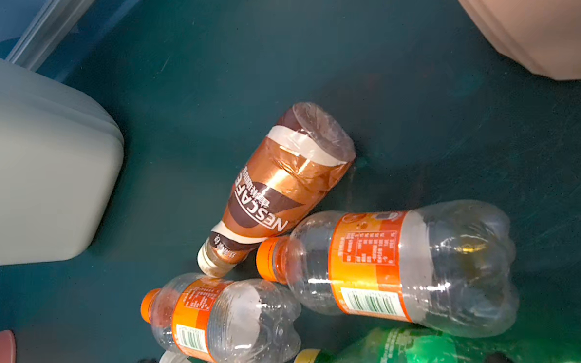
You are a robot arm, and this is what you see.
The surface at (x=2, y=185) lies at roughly 34.7 cm from the camera.
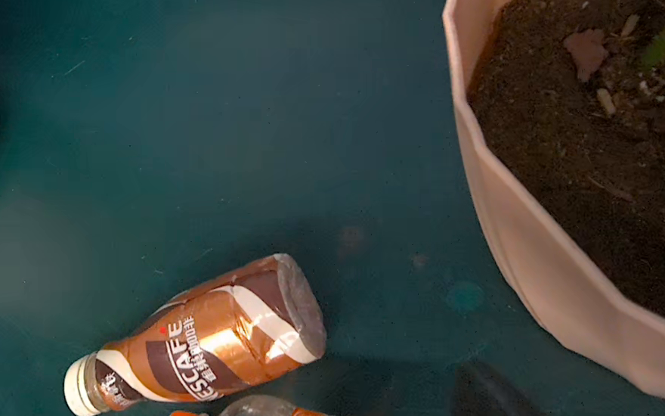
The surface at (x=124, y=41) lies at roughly 43.4 cm from the camera.
